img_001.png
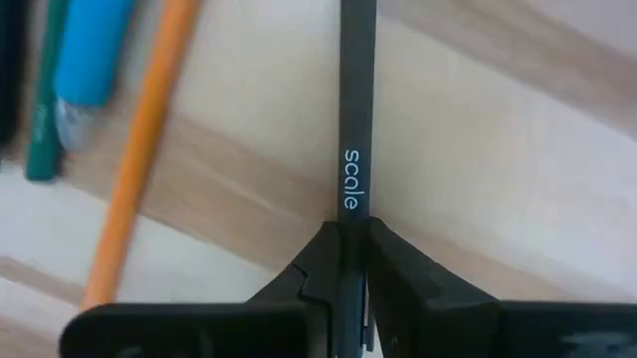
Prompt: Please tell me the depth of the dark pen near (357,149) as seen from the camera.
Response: Approx. 9.2 cm.

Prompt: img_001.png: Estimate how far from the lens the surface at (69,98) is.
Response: Approx. 8.6 cm.

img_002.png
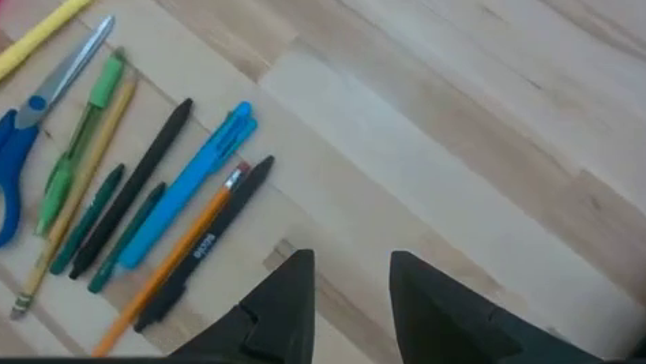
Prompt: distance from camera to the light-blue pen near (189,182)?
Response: Approx. 28.8 cm.

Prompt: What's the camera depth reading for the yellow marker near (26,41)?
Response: Approx. 30.9 cm.

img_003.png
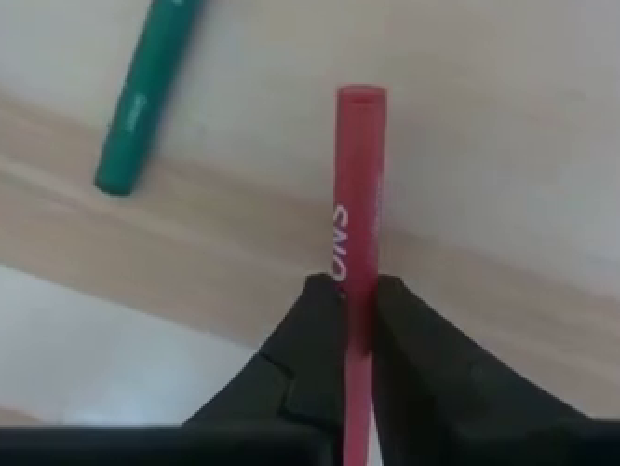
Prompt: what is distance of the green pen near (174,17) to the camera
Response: Approx. 10.3 cm.

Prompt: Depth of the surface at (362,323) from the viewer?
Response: Approx. 9.5 cm.

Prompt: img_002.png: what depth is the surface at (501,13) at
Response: Approx. 28.8 cm.

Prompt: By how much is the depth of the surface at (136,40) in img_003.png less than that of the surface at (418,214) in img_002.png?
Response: 17.2 cm.

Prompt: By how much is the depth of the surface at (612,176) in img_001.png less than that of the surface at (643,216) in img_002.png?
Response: 17.1 cm.

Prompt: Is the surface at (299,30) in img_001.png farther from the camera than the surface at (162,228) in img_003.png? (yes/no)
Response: No.

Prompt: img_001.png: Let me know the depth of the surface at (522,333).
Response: Approx. 3.6 cm.

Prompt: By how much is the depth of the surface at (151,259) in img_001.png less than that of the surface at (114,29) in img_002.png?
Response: 21.1 cm.

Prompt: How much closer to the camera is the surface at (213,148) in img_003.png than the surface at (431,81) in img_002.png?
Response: 17.1 cm.

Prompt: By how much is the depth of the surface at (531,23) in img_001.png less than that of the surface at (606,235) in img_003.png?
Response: 3.4 cm.

